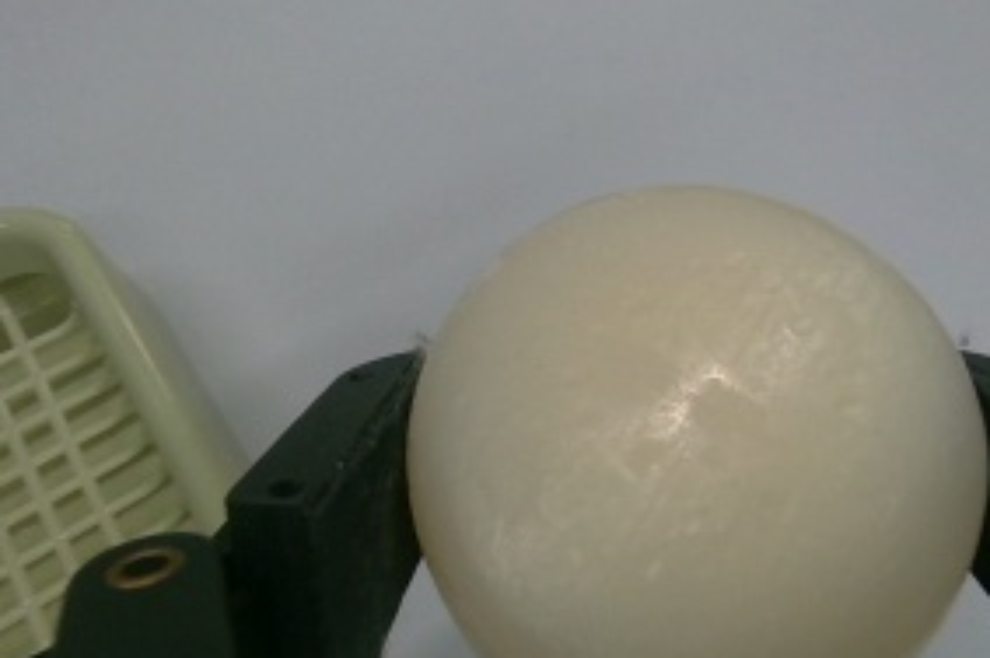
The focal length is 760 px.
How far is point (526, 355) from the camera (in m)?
0.08
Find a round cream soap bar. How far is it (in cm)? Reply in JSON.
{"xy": [697, 453], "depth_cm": 7.0}
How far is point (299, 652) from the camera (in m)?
0.07
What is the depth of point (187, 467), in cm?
14.2
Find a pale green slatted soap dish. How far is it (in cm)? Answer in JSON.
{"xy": [47, 449], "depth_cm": 15.9}
